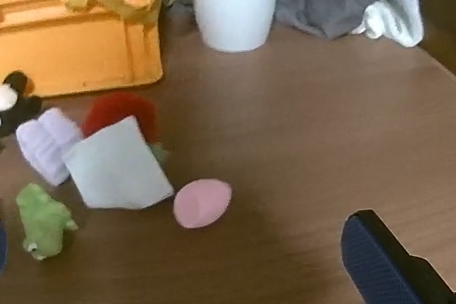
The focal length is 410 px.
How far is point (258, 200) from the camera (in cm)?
34.8
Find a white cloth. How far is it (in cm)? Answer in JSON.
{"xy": [117, 171], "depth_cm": 34.6}
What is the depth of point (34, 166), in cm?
39.4
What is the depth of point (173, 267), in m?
0.29
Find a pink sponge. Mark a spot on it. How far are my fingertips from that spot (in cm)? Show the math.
Where the fingertips would meet: at (176, 205), depth ≈ 12.9 cm
Pink sponge: at (201, 201), depth ≈ 32.0 cm
Forward = object depth − fingertip depth = 32.0 − 12.9 = 19.1 cm
Right of the fingertips ≈ 2.1 cm
Down from the fingertips ≈ 5.1 cm
Straight-line distance = √(forward² + right² + down²) = √(19.1² + 2.1² + 5.1²) = 19.9 cm
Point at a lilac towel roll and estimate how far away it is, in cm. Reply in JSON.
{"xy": [51, 145], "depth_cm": 37.2}
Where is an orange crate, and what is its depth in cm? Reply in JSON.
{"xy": [61, 35], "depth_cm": 47.1}
